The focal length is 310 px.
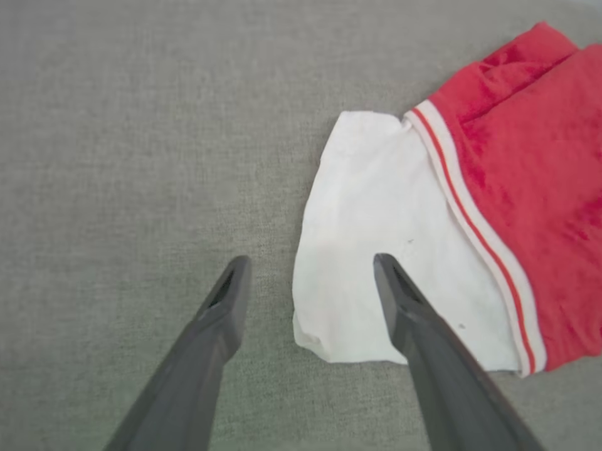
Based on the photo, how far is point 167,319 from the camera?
0.140 metres

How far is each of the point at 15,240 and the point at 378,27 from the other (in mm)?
268

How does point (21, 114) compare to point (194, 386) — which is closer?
point (194, 386)

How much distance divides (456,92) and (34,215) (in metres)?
0.245

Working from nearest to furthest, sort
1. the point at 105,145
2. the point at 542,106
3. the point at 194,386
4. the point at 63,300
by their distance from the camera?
the point at 194,386
the point at 63,300
the point at 105,145
the point at 542,106

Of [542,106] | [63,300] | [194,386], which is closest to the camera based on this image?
[194,386]

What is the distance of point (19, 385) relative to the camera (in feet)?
0.414

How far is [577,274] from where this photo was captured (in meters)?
0.168

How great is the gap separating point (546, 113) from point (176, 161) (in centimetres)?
23.7

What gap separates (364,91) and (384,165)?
0.060 meters

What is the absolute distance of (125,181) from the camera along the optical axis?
0.159 meters

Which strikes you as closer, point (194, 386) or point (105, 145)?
point (194, 386)

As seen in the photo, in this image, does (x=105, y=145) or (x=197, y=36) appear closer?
(x=105, y=145)

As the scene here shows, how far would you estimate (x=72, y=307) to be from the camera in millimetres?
136

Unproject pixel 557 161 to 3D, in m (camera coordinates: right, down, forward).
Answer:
(0.168, -0.042, 0.191)

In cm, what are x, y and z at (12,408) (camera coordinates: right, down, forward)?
(-11.6, 7.4, 12.4)

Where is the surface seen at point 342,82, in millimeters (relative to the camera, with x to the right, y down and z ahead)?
(28, -96, 203)

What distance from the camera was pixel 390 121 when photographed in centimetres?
18.7

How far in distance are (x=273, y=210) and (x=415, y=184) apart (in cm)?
8.4

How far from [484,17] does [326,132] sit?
0.217 metres

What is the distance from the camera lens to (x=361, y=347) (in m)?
0.148

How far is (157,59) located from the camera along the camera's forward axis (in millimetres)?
194

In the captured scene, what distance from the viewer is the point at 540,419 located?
153 mm
